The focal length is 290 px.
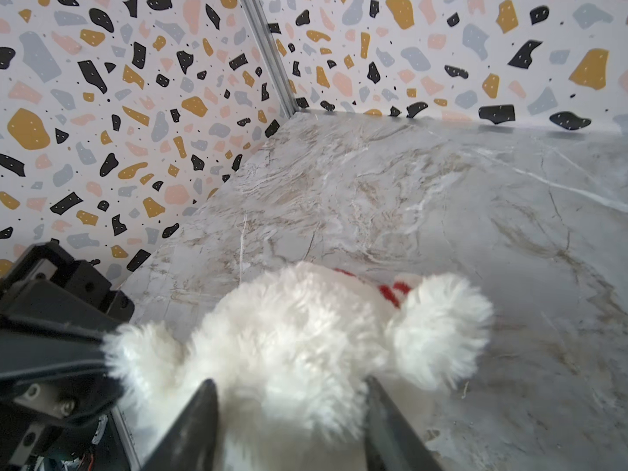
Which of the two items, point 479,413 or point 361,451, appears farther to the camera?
point 479,413

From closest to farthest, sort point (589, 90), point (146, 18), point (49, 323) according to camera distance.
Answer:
1. point (49, 323)
2. point (589, 90)
3. point (146, 18)

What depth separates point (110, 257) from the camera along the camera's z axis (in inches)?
25.43

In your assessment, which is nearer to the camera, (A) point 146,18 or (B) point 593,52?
(B) point 593,52

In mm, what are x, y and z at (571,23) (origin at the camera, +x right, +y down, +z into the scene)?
(343, -268, 420)

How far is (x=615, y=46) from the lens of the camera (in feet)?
1.351

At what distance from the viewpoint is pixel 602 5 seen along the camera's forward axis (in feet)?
1.292

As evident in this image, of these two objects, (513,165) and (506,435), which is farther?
(513,165)

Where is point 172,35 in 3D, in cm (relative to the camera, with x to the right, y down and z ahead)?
(-31.2, -41.1, 60.7)

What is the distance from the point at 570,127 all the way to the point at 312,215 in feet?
1.423

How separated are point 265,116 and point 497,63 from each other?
0.554 meters

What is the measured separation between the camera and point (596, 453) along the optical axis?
269 millimetres

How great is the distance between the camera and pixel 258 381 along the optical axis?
92 mm

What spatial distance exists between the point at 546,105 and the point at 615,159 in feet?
0.420

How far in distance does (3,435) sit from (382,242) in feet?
1.391

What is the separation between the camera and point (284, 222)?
0.562 meters

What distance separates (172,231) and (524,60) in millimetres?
775

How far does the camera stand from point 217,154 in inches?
30.02

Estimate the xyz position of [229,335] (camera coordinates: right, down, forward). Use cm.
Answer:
(-3.0, 3.3, 10.3)

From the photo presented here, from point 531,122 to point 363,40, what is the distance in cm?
34.2

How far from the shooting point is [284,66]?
0.787 m

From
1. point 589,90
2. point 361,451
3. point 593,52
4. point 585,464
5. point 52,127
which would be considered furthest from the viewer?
point 52,127

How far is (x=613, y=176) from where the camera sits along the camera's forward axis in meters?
0.415
